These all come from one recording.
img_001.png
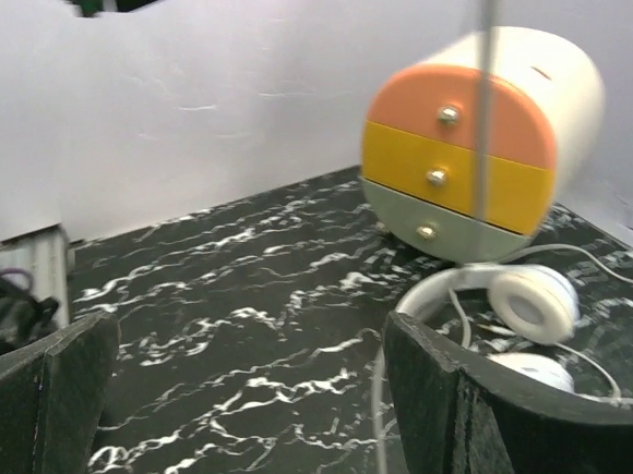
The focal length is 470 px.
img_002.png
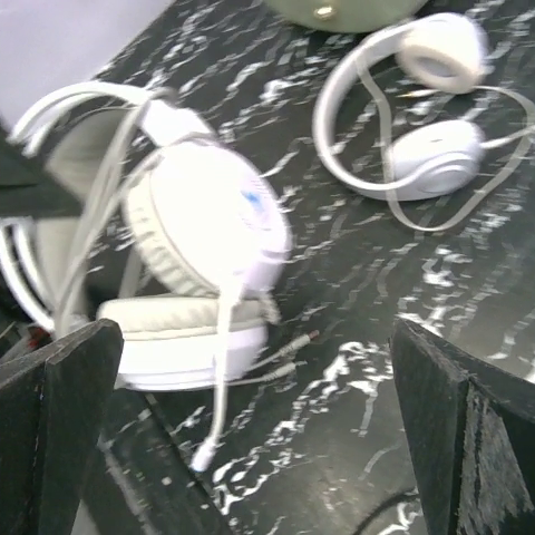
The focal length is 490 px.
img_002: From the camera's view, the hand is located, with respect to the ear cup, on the right.
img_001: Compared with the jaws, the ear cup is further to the right in the image.
